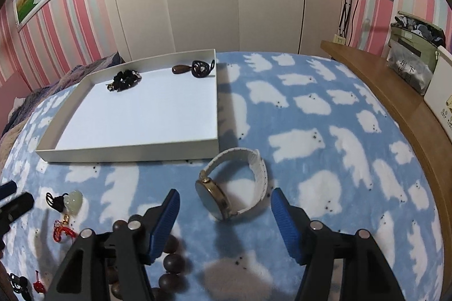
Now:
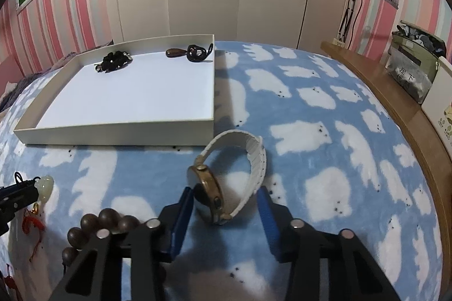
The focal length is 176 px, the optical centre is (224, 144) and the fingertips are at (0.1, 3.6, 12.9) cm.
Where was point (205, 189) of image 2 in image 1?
[212, 195]
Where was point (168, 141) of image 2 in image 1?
[182, 156]
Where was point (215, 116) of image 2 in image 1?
[220, 131]
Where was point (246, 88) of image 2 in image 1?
[247, 101]
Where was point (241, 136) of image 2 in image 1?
[242, 152]
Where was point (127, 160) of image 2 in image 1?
[148, 173]
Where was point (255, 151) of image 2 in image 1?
[256, 162]
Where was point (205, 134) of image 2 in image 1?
[211, 150]
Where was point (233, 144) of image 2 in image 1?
[236, 158]
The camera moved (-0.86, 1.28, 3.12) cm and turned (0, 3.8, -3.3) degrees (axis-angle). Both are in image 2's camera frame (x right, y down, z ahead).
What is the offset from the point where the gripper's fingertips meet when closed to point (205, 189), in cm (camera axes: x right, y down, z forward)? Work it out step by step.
Same point in image 1: (212, 195)
Lens distortion: small
Without the rotation = (212, 195) rotated by (0, -3.8, 3.3) degrees = (197, 194)
Shift in x = 197 − 205 = -8 px, too small to triangulate
Depth ≈ 10.1 cm
Right of the camera = (x − centre x) × depth / focal length = (205 − 224) × 10.1 / 176 = -1.1 cm
Down from the camera = (y − centre y) × depth / focal length = (189 − 144) × 10.1 / 176 = 2.6 cm
Offset = (right, down, depth) − fingertips = (-1.1, 2.6, 10.1) − (0.1, 3.6, 12.9) = (-1.2, -1.0, -2.8) cm
Would closing now pinch that exact spot? maybe
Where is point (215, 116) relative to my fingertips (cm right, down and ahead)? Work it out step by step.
Same point in image 1: (220, 131)
Lens distortion: too large to triangulate
Depth ≈ 19.1 cm
Right of the camera = (x − centre x) × depth / focal length = (215 − 224) × 19.1 / 176 = -1.0 cm
Down from the camera = (y − centre y) × depth / focal length = (116 − 144) × 19.1 / 176 = -3.0 cm
Offset = (right, down, depth) − fingertips = (-1.0, -3.0, 19.1) − (0.1, 3.6, 12.9) = (-1.1, -6.6, 6.2) cm
Would closing now pinch that exact spot? no
